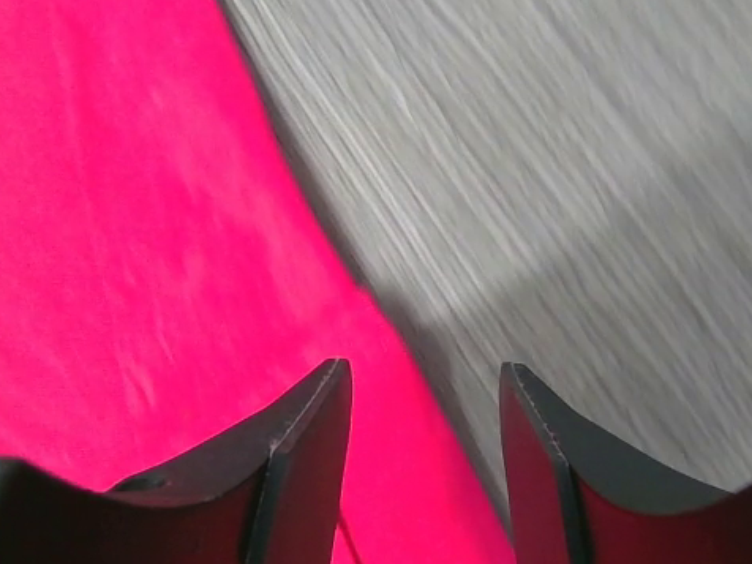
[INFO] the pinkish-red cloth at 135,277 side-to-side offset from the fingertips: left by 9.9 cm
[INFO] the pinkish-red cloth at 135,277 approach-axis distance ahead of gripper: 5.9 cm
